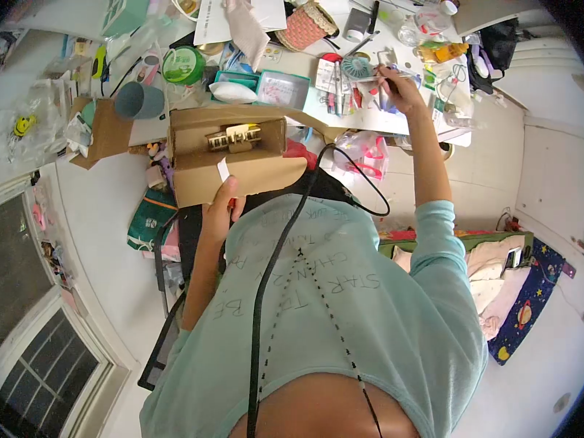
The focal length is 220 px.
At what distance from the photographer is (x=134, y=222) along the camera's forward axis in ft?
2.907

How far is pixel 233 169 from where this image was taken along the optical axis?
0.297 meters

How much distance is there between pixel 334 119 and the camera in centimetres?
48.8

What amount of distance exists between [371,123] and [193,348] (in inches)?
21.89

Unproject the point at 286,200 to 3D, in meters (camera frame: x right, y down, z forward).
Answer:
(-0.010, -0.035, 0.418)

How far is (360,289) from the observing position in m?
0.221

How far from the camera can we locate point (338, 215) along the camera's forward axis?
40.9cm

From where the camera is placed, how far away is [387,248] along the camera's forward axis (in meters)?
0.997

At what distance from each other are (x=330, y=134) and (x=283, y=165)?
28.76 inches

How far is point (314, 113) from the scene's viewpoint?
49.4 centimetres

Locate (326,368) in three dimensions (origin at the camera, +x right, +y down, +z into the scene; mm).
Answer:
(31, 126, 157)

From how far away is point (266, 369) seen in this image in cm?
16.2

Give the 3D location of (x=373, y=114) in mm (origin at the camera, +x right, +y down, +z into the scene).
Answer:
(197, -250, 472)

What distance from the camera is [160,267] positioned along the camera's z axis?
77.5 cm

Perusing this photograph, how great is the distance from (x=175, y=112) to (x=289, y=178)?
0.609ft
